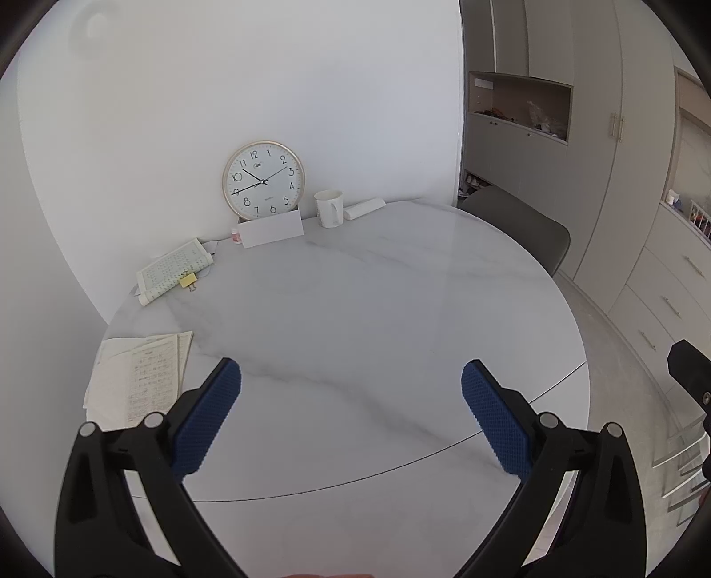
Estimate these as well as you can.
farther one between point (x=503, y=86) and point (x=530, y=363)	Point (x=503, y=86).
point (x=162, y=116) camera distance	21 in.
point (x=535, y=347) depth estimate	18 in.
